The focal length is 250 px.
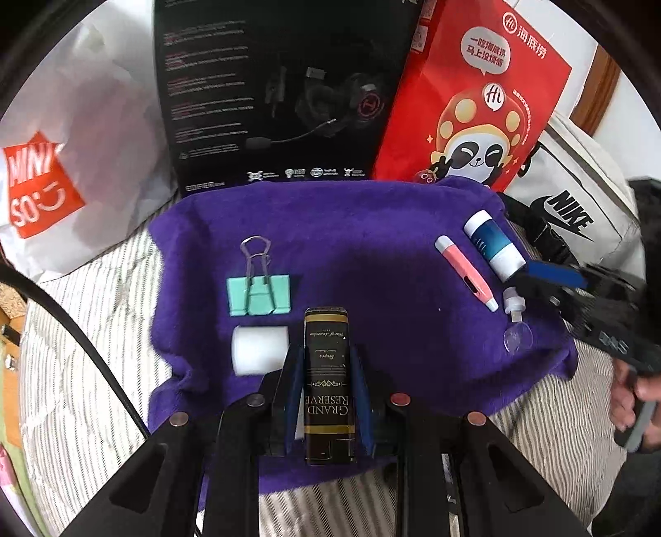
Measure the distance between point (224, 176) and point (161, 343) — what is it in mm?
169

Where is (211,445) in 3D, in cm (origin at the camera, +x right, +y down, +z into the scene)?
(-3.7, 5.1, 6.4)

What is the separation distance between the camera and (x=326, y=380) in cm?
10.9

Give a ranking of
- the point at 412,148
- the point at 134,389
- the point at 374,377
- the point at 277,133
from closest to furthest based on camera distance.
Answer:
the point at 374,377 < the point at 134,389 < the point at 277,133 < the point at 412,148

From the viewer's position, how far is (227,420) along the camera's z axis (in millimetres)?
66

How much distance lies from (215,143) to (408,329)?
8.81 inches

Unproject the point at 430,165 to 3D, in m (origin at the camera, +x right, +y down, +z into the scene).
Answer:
(0.113, -0.131, 0.234)

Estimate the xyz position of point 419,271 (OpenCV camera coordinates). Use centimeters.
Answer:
(8.2, -1.3, 21.1)

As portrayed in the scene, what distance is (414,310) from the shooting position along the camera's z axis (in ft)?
0.627

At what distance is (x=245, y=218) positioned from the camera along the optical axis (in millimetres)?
194

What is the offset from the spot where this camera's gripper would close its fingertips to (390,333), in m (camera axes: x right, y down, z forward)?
(0.047, -0.001, 0.048)

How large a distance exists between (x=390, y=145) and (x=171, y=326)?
0.246m

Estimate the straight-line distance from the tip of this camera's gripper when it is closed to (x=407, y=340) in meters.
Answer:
0.076

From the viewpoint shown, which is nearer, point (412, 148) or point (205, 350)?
point (205, 350)

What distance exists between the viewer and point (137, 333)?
15.3 cm

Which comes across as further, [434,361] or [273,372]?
[434,361]

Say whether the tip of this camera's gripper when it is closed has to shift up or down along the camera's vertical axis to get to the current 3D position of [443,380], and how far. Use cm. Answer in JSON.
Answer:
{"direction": "down", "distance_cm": 3.5}

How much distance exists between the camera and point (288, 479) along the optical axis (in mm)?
116

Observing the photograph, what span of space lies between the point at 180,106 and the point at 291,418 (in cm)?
22.4

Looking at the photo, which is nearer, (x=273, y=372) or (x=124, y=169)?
(x=273, y=372)

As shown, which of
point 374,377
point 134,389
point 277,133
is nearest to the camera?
point 374,377

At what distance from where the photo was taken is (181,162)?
18.4 centimetres

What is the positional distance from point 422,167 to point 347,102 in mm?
107

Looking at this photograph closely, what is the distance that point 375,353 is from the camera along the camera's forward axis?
0.169 m

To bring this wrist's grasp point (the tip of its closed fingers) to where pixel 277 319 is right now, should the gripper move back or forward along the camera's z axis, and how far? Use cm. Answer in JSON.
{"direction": "forward", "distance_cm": 4.1}

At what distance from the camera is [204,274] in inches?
6.60
